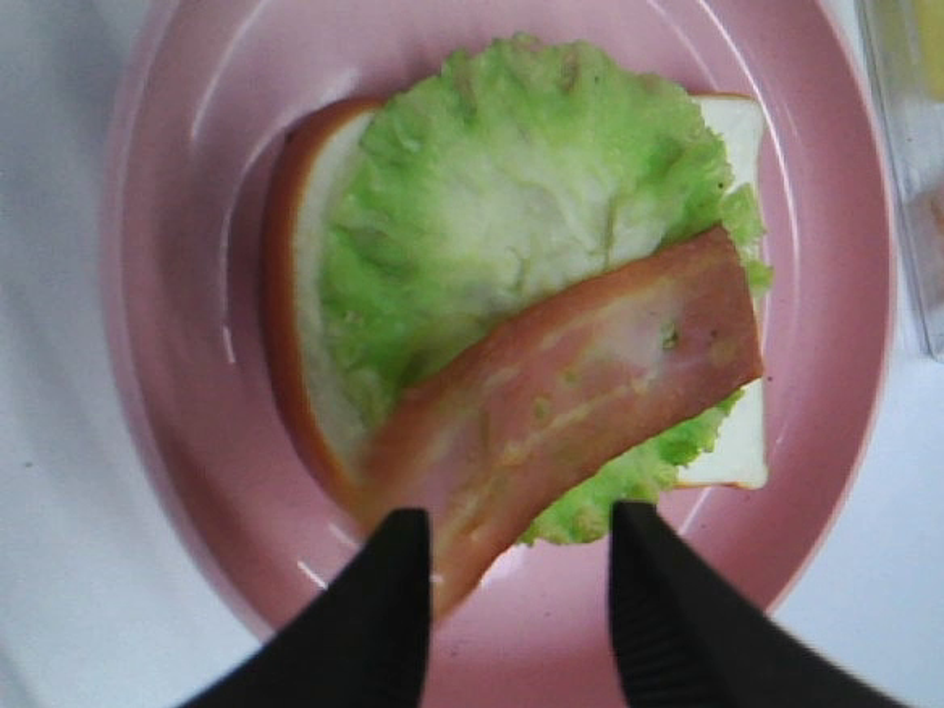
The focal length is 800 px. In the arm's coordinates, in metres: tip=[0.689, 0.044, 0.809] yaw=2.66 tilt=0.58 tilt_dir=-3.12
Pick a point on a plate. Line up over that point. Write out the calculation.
Plate: at (223, 73)
Spot straight below the gripper: (404, 494)
Error right in the image: about -0.027 m
Error up in the image: about 0.081 m
Image right, in the arm's axes = (cos(yaw), sin(yaw)) = (cos(2.66), sin(2.66)) = (-0.886, 0.463)
Image up, in the arm's axes = (-sin(yaw), cos(yaw)) = (-0.463, -0.886)
Move = error right * image right + error up * image up = -0.027 * (-0.886, 0.463) + 0.081 * (-0.463, -0.886) = (-0.014, -0.084) m
Target = tip + move = (0.689, 0.044) + (-0.014, -0.084) = (0.675, -0.040) m
Length of the move = sqrt((-0.014)^2 + (-0.084)^2) = 0.085 m
Lined up before moving (within 0.02 m)? 0.085 >= 0.02, so no
